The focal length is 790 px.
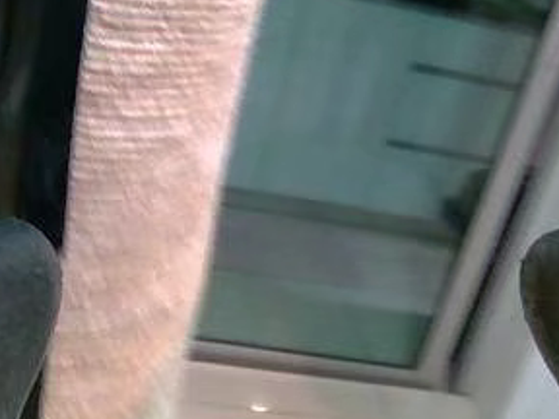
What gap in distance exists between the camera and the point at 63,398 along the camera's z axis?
0.132m

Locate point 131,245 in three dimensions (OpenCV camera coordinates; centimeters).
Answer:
(-2.4, 0.6, 12.6)

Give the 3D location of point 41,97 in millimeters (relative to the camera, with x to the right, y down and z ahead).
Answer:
(-33, -16, 109)

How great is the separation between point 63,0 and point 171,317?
0.065m

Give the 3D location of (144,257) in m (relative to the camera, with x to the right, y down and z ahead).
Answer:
(-0.022, 0.008, 0.130)

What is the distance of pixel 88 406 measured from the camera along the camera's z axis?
0.136m

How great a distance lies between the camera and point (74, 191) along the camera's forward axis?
11.6 cm

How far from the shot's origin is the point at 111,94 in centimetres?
11.2

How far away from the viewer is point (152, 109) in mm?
119

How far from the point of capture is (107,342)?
132 mm

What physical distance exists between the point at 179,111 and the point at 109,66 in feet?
0.053

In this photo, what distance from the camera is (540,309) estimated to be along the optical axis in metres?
0.102

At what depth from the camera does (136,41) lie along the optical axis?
112mm

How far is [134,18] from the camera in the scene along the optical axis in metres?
0.110
